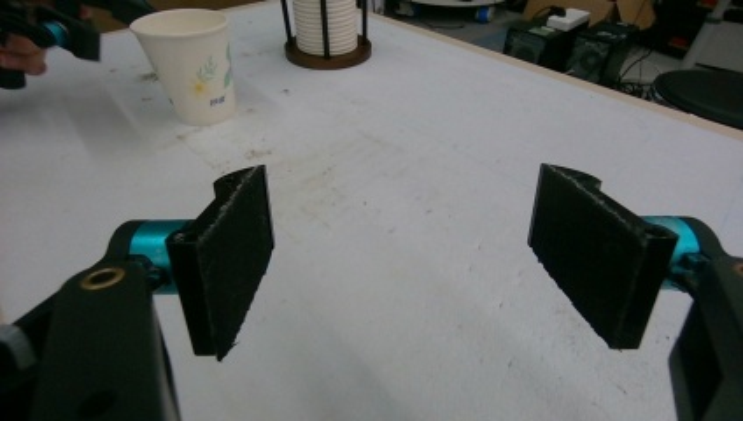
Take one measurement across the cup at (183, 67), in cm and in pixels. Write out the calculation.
Physical size ≈ 6.1 cm
Opposite edges: (154, 71), (231, 63)
Size in the image = √((231 - 154)² + (71 - 63)²) = 77 px
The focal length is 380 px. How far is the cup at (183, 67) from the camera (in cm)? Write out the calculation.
Distance = focal length × physical size / size in the image = 380 × 6.1 / 77 = 30.1 cm
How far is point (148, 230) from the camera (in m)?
0.084
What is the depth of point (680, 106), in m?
0.880
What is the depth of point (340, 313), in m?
0.201
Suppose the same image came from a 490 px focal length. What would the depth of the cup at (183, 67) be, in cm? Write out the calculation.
Distance = focal length × physical size / size in the image = 490 × 6.1 / 77 = 38.8 cm
